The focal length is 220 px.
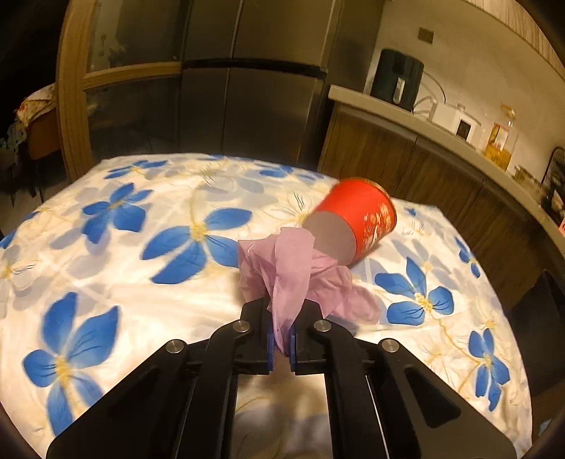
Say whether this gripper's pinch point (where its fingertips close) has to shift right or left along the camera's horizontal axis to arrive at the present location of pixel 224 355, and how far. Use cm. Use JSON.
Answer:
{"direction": "left", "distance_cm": 1.7}

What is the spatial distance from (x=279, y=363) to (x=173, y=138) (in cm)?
125.9

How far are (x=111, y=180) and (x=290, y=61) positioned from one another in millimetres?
618

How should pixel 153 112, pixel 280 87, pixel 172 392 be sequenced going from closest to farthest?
pixel 172 392 → pixel 280 87 → pixel 153 112

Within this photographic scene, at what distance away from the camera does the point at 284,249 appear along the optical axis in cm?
11.3

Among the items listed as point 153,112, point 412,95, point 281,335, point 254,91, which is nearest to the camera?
point 281,335

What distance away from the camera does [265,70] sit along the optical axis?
59.3cm

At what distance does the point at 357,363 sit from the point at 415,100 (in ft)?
3.76

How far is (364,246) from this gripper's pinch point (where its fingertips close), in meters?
0.08

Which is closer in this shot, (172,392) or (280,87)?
(172,392)

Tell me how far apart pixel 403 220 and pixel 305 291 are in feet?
0.94

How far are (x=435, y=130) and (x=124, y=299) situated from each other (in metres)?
0.81

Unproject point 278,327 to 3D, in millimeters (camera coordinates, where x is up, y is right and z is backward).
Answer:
(-37, -1, -79)

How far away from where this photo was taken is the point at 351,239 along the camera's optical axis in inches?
6.04

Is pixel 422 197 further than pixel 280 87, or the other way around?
pixel 422 197

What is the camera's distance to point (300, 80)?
1.846 ft

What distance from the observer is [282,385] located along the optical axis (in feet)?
0.34

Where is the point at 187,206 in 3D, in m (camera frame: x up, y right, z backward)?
(0.026, -0.097, -0.211)

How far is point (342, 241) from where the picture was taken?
6.23 inches

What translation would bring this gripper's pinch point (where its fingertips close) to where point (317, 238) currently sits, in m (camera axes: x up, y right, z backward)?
(0.029, 0.029, -0.041)

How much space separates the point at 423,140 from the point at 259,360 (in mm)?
778

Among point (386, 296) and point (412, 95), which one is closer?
point (386, 296)

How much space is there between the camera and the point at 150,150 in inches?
38.80

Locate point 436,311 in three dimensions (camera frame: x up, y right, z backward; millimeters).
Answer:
(-77, 148, -159)

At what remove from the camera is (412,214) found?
0.36 metres

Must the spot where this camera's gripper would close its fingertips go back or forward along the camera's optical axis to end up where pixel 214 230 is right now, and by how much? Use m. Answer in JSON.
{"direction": "forward", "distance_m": 0.061}

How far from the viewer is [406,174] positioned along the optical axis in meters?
0.66
